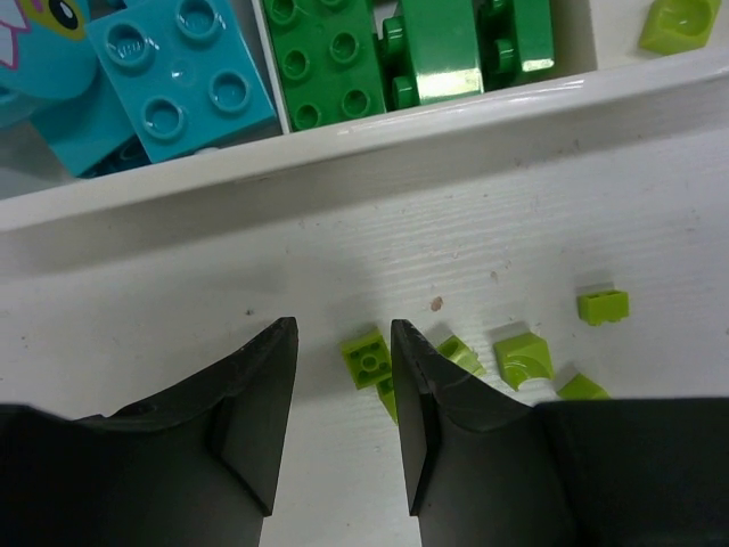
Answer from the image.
> What is the fingertip distance to the cyan bricks, in cm? Round it.
9
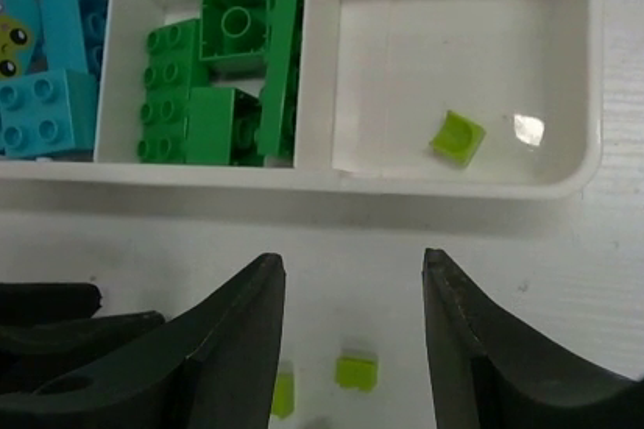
> What is the fingertip distance to the white tray located at (559, 173), in cm? Round it.
8
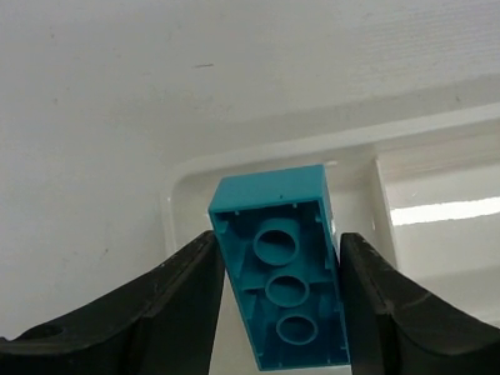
> What is the fingertip distance to the single cyan brick, in cm? Round it.
1
